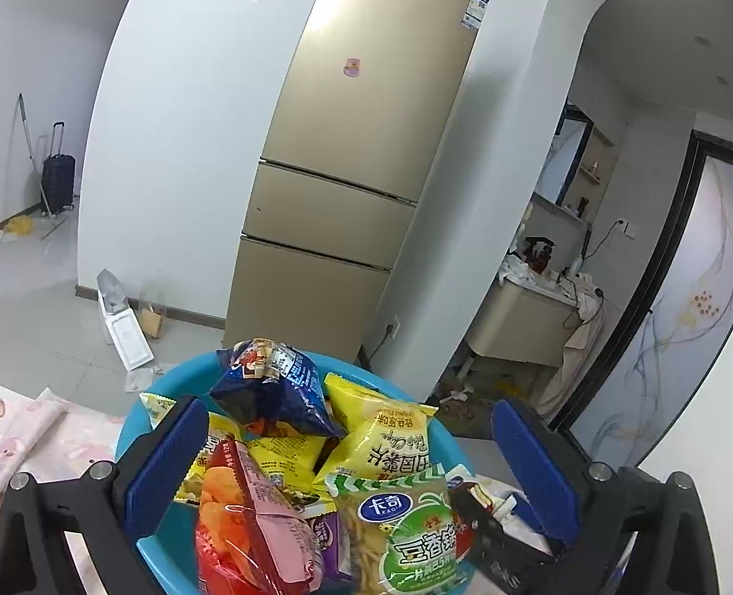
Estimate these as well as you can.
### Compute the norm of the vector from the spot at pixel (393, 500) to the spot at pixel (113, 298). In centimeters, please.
156

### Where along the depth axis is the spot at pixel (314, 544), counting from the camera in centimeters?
16

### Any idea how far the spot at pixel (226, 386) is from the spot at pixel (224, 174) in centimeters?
137

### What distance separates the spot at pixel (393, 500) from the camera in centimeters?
20

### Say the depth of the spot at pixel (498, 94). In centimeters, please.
114

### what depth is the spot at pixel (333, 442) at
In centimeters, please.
30

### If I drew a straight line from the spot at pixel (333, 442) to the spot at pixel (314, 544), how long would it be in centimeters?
14

